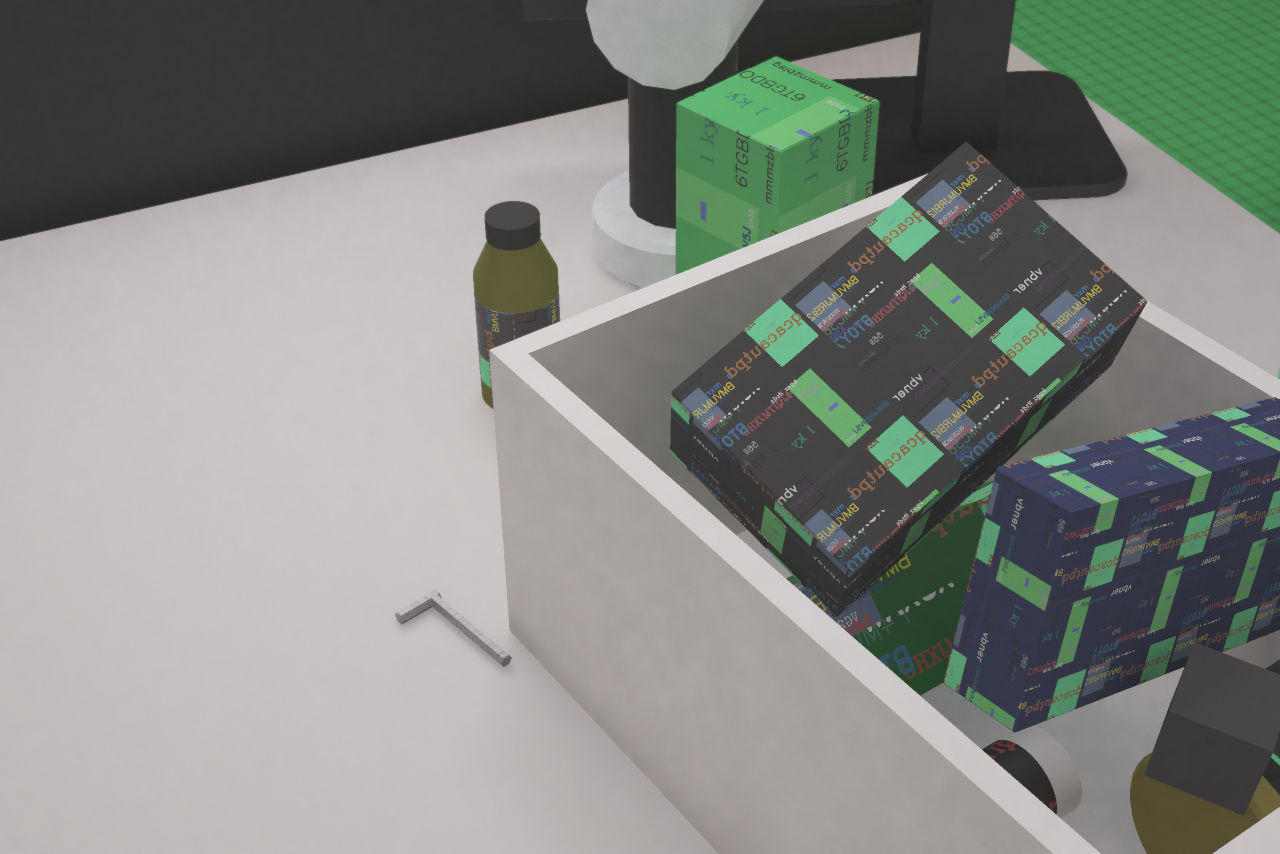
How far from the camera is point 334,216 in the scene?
1207mm

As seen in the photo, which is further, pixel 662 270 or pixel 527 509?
pixel 662 270

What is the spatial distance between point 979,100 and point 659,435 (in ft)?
1.556

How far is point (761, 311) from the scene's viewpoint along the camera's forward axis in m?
0.868

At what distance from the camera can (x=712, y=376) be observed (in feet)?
2.393

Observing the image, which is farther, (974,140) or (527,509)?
(974,140)

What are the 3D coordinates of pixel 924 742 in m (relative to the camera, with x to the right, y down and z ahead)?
(0.096, 0.107, 0.614)

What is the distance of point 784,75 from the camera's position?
3.134 ft

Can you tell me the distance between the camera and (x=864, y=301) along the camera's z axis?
741mm

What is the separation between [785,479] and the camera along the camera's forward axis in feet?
2.338

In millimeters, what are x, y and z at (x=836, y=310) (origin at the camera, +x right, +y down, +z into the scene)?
(80, -47, 740)

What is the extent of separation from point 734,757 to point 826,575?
8.5 cm

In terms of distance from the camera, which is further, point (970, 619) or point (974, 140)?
point (974, 140)

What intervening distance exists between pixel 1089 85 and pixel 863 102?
6.164 ft

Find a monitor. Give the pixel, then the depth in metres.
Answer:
[966, 103], 1.227 metres

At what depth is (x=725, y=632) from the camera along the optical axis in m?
0.706

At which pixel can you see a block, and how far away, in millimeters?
(1218, 729), 669 millimeters

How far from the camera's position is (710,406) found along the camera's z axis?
2.377ft

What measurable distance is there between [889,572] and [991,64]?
1.795ft
